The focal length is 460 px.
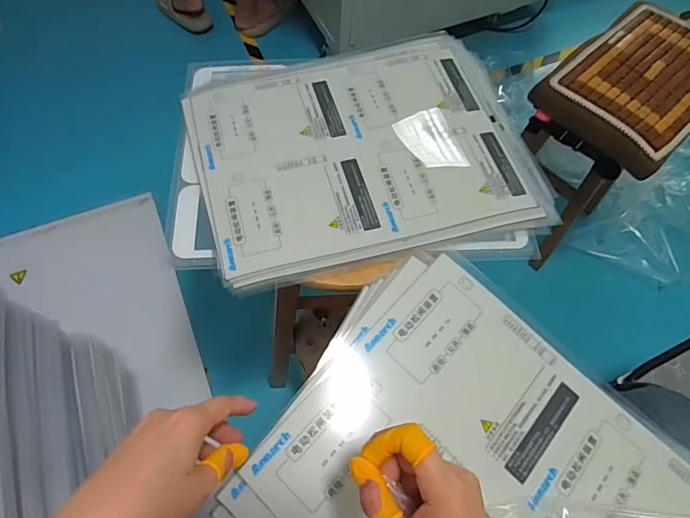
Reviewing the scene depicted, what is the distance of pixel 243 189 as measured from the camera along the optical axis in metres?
0.530

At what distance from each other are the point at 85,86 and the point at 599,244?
189.4cm

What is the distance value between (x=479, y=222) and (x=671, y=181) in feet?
3.524

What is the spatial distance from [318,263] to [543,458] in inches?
11.04

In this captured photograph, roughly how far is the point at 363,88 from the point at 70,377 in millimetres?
652

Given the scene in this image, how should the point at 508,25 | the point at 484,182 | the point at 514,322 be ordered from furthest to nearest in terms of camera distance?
1. the point at 508,25
2. the point at 484,182
3. the point at 514,322

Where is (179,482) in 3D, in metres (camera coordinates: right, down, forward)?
(-0.100, 0.134, 0.272)

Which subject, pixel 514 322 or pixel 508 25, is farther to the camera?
pixel 508 25

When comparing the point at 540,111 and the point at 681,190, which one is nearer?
the point at 540,111

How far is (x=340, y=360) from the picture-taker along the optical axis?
0.409m

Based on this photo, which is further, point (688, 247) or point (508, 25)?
point (508, 25)

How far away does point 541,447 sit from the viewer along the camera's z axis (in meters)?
0.402

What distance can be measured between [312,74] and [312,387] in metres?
0.428

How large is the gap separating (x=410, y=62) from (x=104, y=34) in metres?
1.616

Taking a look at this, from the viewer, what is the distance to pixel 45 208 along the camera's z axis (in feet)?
5.585

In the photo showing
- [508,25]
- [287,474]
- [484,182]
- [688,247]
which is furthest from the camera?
[508,25]

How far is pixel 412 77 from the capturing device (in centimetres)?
62.3

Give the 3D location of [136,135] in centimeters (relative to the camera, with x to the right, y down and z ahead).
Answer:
(-85.6, -50.6, 185.8)

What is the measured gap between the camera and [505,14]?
1563 mm

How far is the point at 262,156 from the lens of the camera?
0.553 m

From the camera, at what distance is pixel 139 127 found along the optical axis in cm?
186.0

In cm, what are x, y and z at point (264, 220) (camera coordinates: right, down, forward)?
(-9.1, -4.4, 51.3)

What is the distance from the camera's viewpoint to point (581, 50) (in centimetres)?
87.2
